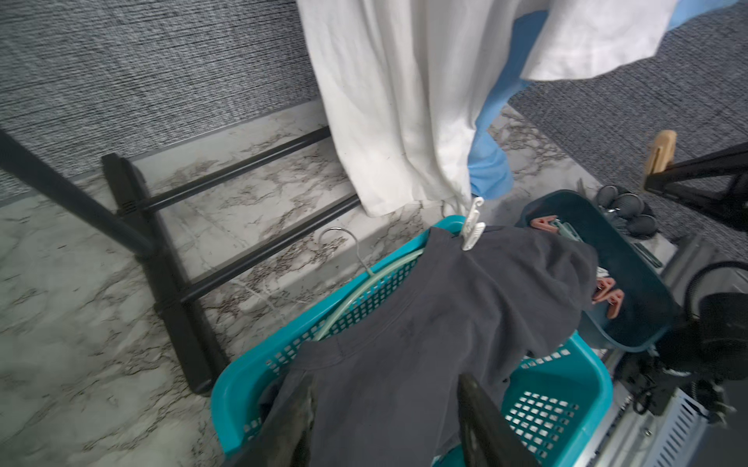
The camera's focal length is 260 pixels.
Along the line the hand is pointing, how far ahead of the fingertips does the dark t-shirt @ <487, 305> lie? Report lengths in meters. 0.164 m.
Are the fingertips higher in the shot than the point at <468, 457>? Yes.
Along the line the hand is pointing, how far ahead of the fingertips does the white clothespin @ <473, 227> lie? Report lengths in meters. 0.210 m.
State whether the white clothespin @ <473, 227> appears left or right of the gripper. Right.
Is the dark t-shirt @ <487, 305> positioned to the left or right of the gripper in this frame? Right.
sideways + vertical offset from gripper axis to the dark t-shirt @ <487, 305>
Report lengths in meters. 0.116 m to the right / 0.105 m down.
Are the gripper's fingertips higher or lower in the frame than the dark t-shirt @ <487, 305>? Lower.
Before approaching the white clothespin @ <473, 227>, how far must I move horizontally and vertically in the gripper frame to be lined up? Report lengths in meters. 0.105 m to the right / 0.038 m down.
